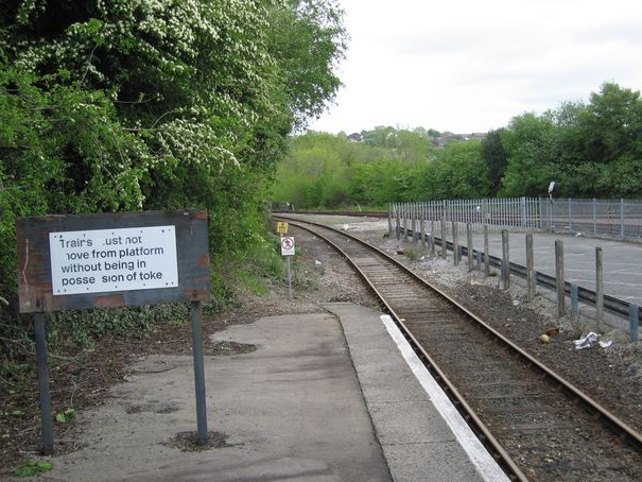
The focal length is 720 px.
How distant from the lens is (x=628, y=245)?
24.8 metres

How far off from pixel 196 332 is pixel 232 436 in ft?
3.46

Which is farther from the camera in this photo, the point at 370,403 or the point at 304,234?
the point at 304,234

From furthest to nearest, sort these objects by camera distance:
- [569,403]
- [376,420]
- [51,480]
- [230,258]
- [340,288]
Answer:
[340,288] > [230,258] > [569,403] > [376,420] > [51,480]

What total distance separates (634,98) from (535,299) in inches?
1426

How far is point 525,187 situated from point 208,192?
42330mm

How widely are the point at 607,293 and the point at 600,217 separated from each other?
1557 cm

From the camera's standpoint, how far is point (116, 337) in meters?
10.5

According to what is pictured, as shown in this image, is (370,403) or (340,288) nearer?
(370,403)

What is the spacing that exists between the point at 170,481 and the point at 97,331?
5.31 metres

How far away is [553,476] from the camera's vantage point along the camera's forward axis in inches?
238

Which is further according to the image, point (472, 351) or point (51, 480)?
point (472, 351)

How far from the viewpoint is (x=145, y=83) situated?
1140 cm

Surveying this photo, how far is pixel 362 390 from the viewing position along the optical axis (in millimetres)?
8003

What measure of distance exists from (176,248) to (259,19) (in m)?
7.85

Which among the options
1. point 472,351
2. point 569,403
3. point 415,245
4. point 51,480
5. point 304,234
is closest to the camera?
point 51,480

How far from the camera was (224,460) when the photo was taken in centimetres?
577

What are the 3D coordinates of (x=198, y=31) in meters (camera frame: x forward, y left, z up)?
(10.78, 1.83, 3.15)

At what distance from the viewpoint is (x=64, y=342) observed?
9.41 m

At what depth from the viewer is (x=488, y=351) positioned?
36.4ft

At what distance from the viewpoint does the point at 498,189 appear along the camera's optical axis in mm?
58747

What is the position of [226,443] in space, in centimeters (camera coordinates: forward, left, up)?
(620, 82, -175)

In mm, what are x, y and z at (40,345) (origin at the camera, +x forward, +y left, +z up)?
(5940, 2316, -864)
